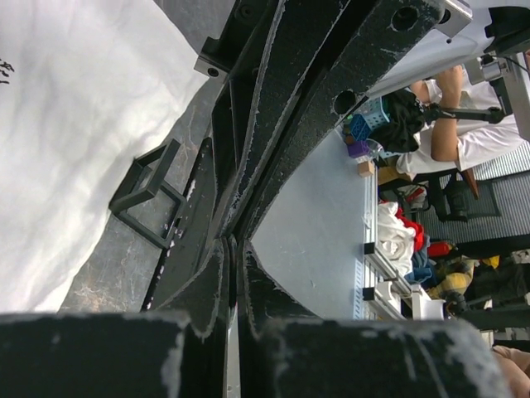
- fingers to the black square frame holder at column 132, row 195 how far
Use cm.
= 20.9
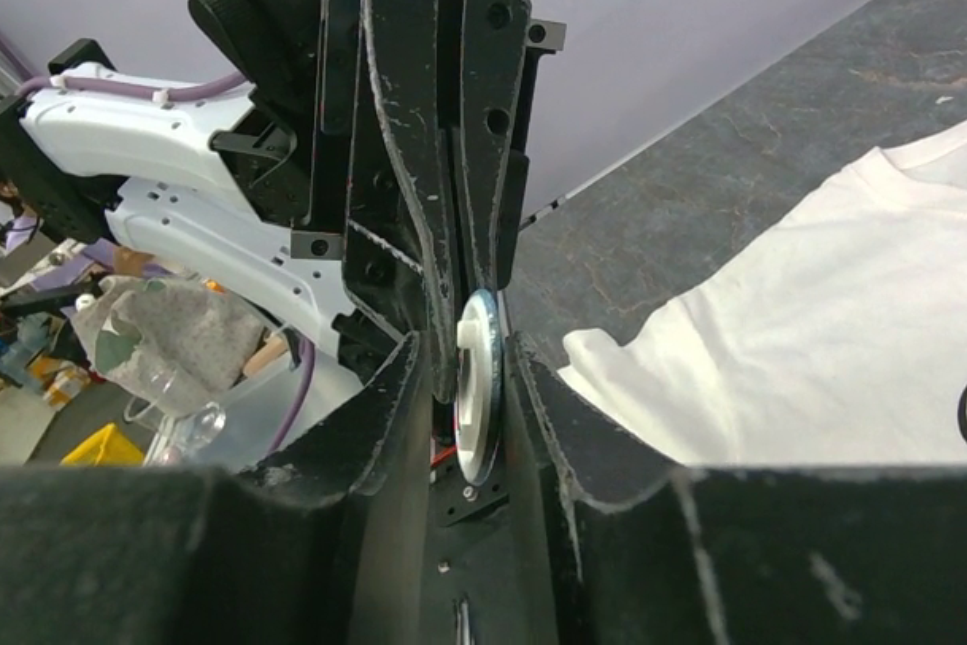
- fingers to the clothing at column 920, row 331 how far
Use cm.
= 34.8
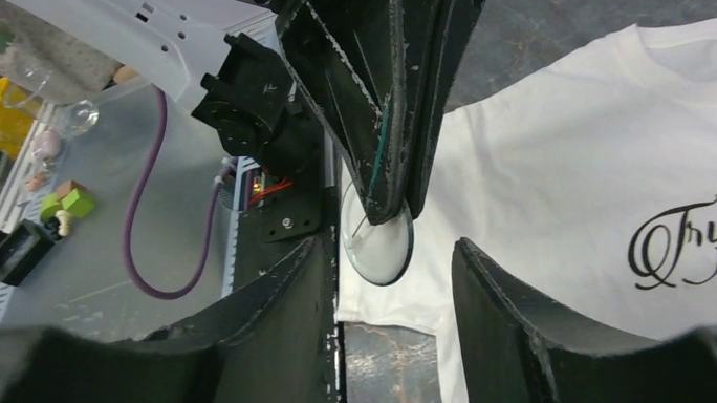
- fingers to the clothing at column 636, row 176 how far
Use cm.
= 29.3
